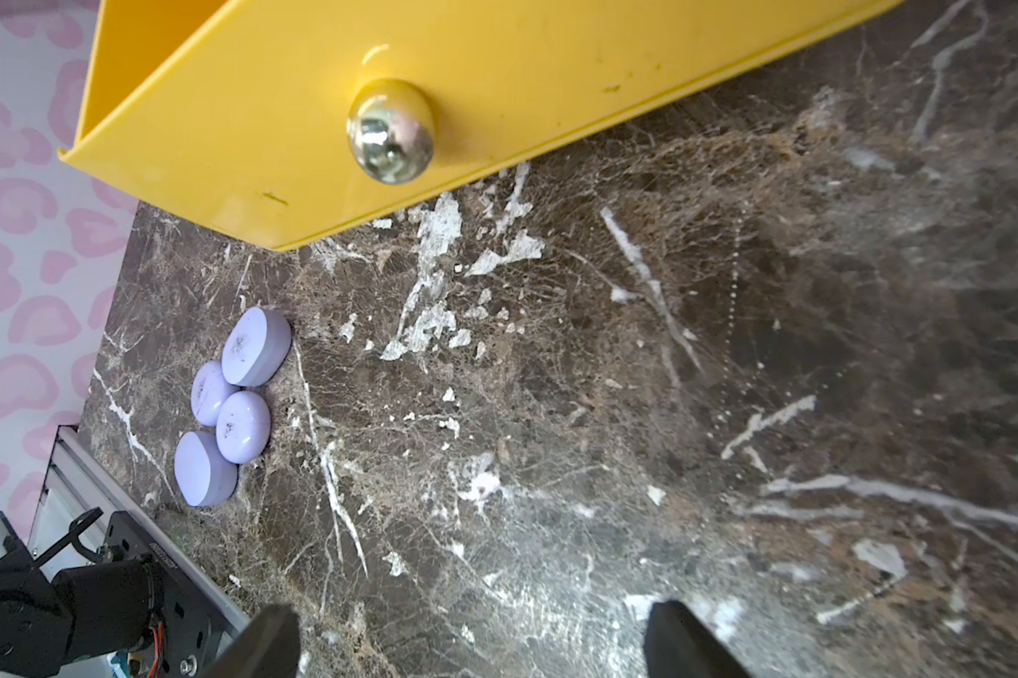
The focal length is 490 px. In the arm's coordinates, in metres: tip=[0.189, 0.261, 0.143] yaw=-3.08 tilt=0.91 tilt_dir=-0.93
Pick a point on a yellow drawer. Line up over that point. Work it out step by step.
Yellow drawer: pixel (545, 26)
Going straight down, the gripper lands at: (654, 560)
Error right in the image ≈ 0.025 m, after correcting for the viewing angle (in raw pixels, the point is left of the landing spot)
Error up in the image ≈ 0.116 m
Image right, in the arm's axes = (cos(yaw), sin(yaw)) = (cos(-3.08), sin(-3.08)) = (-0.998, -0.062)
Image up, in the arm's axes = (-sin(yaw), cos(yaw)) = (0.062, -0.998)
Move = error right × image right + error up × image up = 0.025 × (-0.998, -0.062) + 0.116 × (0.062, -0.998) = (-0.018, -0.117) m
Goal = tip + move = (0.189, 0.261) + (-0.018, -0.117) = (0.171, 0.144) m
Length of the move = √((-0.018)² + (-0.117)²) = 0.118 m
Lined up before moving (within 0.02 m)? 0.118 ≥ 0.02, so no
